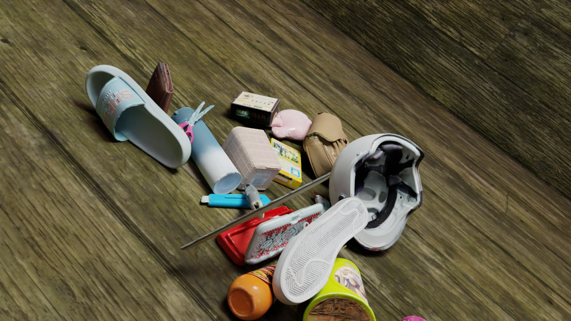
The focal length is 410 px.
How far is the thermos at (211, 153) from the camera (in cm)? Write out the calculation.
Edge pixels: (187, 106), (229, 193)
True span across the line of sight ≈ 19.9 cm
Apparent span = √((229 - 187)² + (193 - 106)²) = 97 px
Depth = focal length × true span / apparent span = 410 × 19.9 / 97 = 84.1 cm
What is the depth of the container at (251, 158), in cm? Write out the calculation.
Edge pixels: (239, 126), (264, 190)
True span across the line of sight ≈ 14.7 cm
Apparent span = √((264 - 239)² + (190 - 126)²) = 69 px
Depth = focal length × true span / apparent span = 410 × 14.7 / 69 = 87.3 cm
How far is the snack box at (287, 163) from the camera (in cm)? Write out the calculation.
Edge pixels: (270, 138), (295, 189)
True span across the line of sight ≈ 13.7 cm
Apparent span = √((295 - 270)² + (189 - 138)²) = 57 px
Depth = focal length × true span / apparent span = 410 × 13.7 / 57 = 98.5 cm
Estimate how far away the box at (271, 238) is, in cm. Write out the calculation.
Edge pixels: (226, 254), (326, 208)
True span across the line of sight ≈ 20.1 cm
Apparent span = √((326 - 226)² + (254 - 208)²) = 110 px
Depth = focal length × true span / apparent span = 410 × 20.1 / 110 = 74.9 cm
